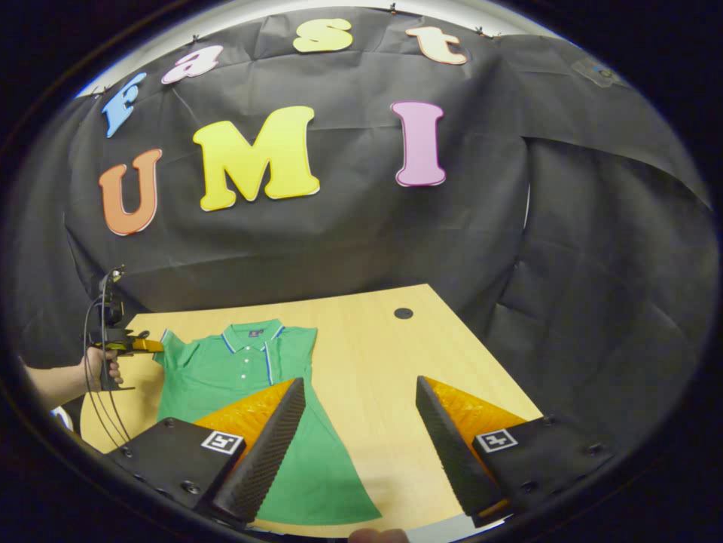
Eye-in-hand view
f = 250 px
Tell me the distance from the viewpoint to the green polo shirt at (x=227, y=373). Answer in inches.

17.3

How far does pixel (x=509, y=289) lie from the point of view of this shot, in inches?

31.6

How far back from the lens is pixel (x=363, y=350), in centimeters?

52.5

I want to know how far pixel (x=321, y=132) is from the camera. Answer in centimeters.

54.1

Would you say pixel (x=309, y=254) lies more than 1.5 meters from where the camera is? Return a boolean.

false

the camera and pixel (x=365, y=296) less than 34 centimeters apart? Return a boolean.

false

